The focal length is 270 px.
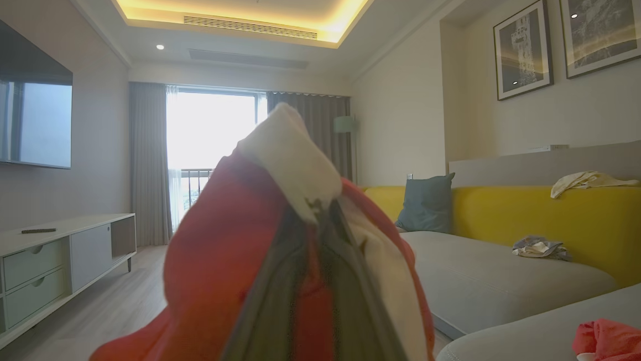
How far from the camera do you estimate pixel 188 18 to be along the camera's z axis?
2.483 metres

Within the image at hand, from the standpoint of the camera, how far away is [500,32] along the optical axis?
1.992m

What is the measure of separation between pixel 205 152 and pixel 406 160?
7.810ft

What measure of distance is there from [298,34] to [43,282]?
9.023 feet

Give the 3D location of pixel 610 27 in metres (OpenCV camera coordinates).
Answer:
(1.607, -0.841, 1.358)

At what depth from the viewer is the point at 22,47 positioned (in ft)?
4.227

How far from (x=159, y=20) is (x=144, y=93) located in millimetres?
871

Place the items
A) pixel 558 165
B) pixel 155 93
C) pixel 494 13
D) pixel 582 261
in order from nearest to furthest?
pixel 582 261, pixel 558 165, pixel 494 13, pixel 155 93

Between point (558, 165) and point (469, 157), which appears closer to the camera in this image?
point (558, 165)

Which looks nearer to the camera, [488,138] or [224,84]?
[488,138]

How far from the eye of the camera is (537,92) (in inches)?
69.52

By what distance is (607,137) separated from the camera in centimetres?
142.2

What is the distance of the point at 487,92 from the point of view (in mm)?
2130

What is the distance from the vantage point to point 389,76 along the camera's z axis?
9.955 ft

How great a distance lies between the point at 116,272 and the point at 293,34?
2707 mm

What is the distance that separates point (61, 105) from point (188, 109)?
1704 mm

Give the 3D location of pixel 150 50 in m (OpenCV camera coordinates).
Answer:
(-1.842, -1.402, 2.825)

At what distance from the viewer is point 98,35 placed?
7.487ft

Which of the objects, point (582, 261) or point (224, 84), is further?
point (224, 84)

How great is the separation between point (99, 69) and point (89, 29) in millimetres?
331

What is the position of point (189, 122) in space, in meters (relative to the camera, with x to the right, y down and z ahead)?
(-1.599, -0.716, 3.277)

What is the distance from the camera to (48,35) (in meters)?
1.670

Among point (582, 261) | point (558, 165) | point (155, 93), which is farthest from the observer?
point (155, 93)
